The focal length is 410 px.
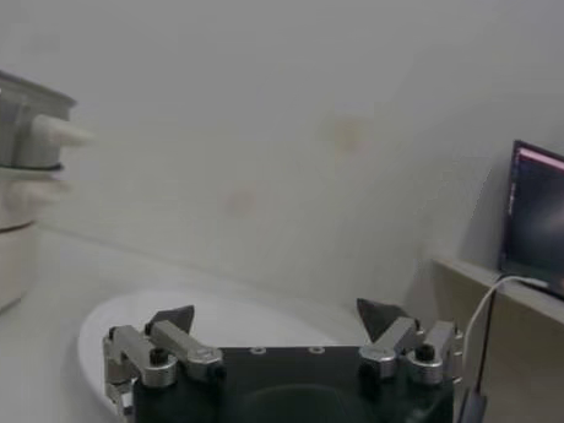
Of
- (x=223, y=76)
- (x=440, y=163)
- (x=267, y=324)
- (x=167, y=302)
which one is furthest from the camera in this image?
(x=440, y=163)

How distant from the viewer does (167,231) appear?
73.0 cm

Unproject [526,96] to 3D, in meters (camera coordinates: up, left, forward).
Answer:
(0.222, -0.471, 0.804)

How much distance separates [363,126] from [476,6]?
30.1 centimetres

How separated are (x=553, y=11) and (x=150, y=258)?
34.65 inches

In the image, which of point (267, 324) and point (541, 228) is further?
point (541, 228)

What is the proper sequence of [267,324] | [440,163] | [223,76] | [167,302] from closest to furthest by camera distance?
1. [167,302]
2. [267,324]
3. [223,76]
4. [440,163]

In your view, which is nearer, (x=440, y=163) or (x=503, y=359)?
(x=503, y=359)

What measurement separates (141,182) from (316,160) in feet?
1.055

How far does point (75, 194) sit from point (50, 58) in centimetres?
23.2

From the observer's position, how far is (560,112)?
820mm

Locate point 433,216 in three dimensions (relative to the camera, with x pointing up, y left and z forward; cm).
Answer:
(-1.0, -29.7, 81.2)

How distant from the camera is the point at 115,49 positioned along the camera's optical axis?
2.215ft

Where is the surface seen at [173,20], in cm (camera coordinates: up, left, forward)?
(32.8, 18.7, 68.5)

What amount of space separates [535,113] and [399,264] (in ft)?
1.293

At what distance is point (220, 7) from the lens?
27.33 inches

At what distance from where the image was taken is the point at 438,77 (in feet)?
2.530

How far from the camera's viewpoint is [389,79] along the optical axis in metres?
0.757

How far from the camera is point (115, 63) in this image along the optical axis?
2.224 ft

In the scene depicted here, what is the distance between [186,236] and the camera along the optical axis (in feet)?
2.421

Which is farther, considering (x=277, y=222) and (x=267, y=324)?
(x=277, y=222)

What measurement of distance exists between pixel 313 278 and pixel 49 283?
1.534 ft

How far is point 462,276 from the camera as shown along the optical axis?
0.746 m
